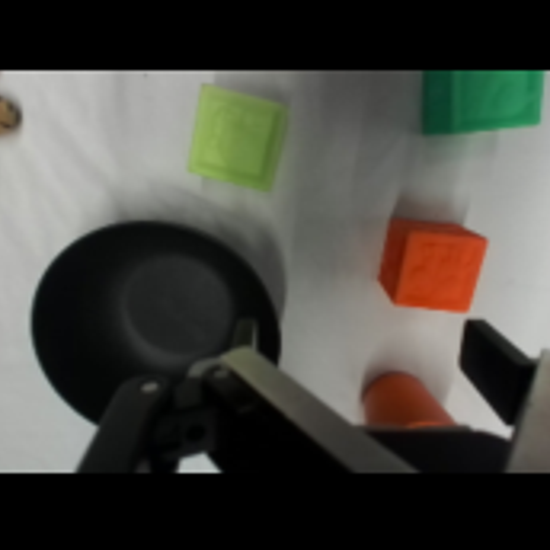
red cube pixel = <433, 263>
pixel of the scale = can't see any scale
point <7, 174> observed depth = 30 cm
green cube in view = true
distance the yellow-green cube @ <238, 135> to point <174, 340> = 19 cm
